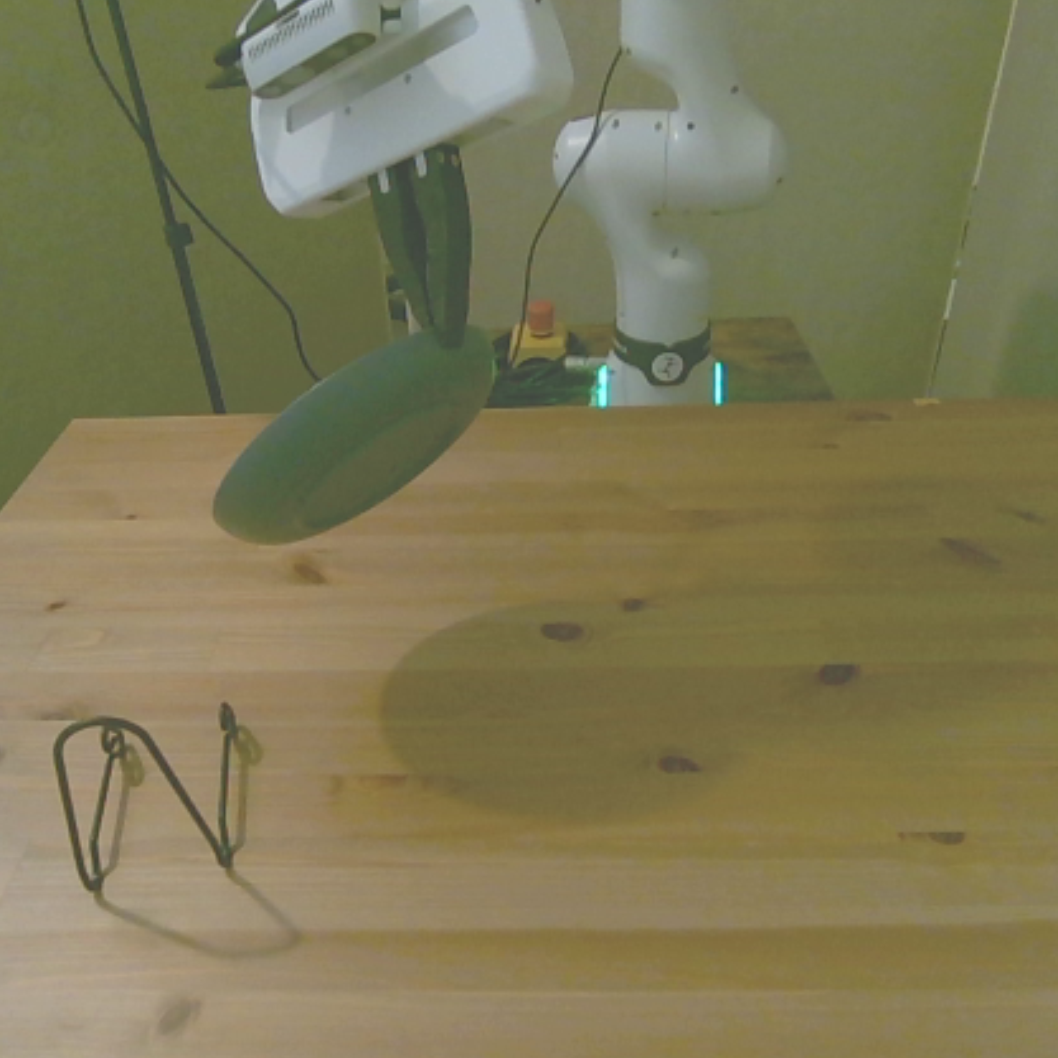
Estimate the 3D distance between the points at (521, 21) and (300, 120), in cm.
15.3
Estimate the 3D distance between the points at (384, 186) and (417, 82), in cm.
5.8
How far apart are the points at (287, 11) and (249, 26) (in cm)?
3.8
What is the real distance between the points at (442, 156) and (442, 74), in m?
0.040
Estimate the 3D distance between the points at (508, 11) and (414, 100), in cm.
6.8
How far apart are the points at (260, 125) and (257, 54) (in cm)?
3.8
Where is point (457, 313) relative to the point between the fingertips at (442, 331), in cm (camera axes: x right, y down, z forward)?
0.9, -0.9, -0.5
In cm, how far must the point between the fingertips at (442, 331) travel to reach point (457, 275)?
3.1
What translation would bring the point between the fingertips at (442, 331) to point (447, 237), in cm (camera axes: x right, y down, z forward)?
0.4, -4.8, -1.5
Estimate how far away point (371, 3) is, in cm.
50.1
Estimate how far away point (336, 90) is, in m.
0.536
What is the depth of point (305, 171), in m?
0.554
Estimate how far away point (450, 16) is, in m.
0.486
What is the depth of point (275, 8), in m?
0.527
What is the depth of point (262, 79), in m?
0.553
